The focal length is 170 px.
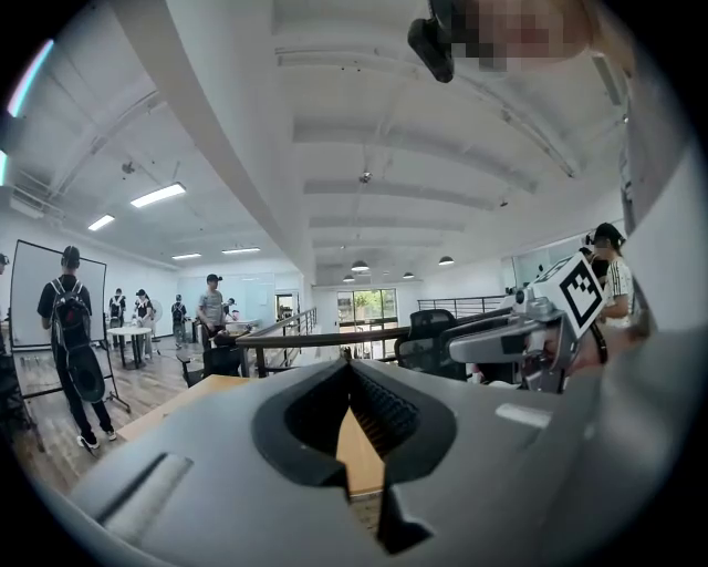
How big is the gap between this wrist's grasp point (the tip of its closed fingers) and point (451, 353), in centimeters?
11.3

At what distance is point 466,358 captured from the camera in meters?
0.143

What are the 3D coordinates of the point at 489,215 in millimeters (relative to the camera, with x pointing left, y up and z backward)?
(-4792, 2254, -4534)

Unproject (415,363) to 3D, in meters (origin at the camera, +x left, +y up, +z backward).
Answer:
(-0.408, -0.516, -0.938)

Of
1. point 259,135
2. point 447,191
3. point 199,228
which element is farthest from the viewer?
point 199,228

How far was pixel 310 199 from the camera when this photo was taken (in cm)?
386.3

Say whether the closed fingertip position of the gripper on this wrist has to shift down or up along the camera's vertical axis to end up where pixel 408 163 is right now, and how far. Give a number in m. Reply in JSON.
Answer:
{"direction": "up", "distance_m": 2.422}

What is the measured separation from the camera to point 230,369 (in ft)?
4.438

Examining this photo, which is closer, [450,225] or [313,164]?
[313,164]

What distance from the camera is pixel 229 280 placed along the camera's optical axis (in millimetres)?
5429

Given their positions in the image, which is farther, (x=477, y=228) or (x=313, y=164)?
(x=477, y=228)

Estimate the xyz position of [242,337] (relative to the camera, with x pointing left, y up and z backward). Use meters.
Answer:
(0.816, -0.430, -1.116)

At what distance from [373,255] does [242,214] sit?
5171mm

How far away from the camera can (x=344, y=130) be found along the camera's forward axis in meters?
2.042

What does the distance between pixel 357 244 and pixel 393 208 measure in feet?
6.643

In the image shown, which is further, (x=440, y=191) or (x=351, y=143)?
(x=440, y=191)

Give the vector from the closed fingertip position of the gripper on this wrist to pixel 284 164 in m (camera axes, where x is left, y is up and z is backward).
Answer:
(0.904, 1.667, -1.843)

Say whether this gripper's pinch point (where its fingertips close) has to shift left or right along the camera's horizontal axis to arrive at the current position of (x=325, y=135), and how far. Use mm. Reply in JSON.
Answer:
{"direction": "left", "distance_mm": 367}

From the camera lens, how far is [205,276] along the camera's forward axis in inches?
205.41

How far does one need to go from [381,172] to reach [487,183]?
2860 mm

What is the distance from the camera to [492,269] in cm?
483.3

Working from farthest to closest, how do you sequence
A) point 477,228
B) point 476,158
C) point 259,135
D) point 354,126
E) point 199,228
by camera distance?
point 477,228
point 199,228
point 476,158
point 354,126
point 259,135

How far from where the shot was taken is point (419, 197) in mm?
3782

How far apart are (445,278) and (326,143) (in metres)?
6.848

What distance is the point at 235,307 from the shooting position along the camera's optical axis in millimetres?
5285

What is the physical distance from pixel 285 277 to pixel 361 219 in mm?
3400

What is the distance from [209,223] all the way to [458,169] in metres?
6.800
